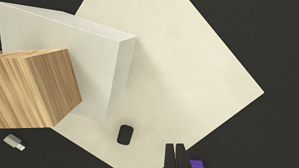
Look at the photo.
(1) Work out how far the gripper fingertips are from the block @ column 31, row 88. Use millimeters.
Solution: 96 mm
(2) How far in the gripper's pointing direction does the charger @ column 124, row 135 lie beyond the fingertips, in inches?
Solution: 5 in
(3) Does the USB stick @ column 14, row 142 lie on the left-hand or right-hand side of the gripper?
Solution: left
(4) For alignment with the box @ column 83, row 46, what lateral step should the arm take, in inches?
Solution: left by 3 in
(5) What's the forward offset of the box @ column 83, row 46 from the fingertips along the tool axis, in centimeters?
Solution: 6 cm
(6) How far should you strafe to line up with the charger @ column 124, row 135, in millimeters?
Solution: left by 64 mm
